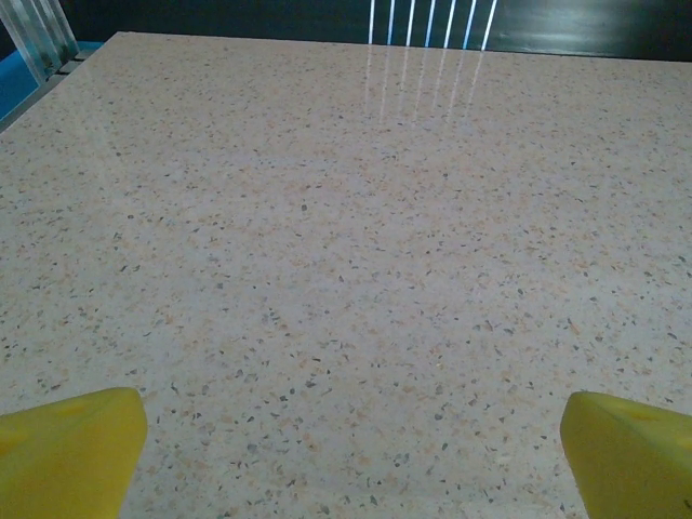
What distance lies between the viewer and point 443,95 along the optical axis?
346 mm

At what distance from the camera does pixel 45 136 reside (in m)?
0.29

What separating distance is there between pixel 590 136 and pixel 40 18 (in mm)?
505

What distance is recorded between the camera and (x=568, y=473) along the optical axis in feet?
0.51

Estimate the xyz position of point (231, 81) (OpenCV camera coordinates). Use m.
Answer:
(-0.096, -0.150, 0.354)

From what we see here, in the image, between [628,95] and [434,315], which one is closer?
[434,315]

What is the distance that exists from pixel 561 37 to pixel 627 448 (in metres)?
0.44

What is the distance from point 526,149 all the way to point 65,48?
0.45m

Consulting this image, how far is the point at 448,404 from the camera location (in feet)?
0.56

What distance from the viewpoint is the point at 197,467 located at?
0.15m

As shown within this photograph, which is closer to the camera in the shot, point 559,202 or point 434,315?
point 434,315

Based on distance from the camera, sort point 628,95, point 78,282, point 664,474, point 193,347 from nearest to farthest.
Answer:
point 664,474, point 193,347, point 78,282, point 628,95

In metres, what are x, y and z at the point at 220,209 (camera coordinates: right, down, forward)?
(-0.074, -0.029, 0.246)

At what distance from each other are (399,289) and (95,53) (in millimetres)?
376

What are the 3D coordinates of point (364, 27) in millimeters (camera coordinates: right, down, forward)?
(19, -225, 407)

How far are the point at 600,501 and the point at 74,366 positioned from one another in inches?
7.57

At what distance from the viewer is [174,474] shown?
151mm

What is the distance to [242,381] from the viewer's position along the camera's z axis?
17.6 centimetres

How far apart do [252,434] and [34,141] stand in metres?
0.27

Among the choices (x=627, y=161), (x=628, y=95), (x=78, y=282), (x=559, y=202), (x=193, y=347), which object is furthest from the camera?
(x=628, y=95)

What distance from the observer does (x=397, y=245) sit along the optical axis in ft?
0.76

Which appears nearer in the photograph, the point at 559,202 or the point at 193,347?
the point at 193,347

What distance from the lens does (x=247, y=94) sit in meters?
0.34
